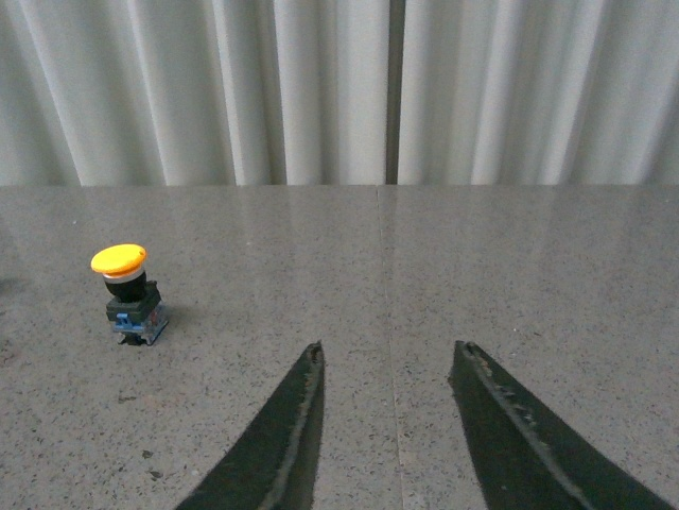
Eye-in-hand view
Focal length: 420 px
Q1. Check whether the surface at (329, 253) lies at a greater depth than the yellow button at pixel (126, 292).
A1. Yes.

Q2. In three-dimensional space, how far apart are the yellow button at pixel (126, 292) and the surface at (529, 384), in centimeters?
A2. Roughly 31.0 cm.

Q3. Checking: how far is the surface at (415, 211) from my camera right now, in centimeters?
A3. Roughly 57.2 cm.

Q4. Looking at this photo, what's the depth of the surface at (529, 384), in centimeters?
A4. Roughly 30.5 cm.

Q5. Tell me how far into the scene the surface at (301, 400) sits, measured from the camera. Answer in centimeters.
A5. Roughly 7.6 cm.

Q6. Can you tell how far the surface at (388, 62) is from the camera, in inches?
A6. Roughly 22.9 in.

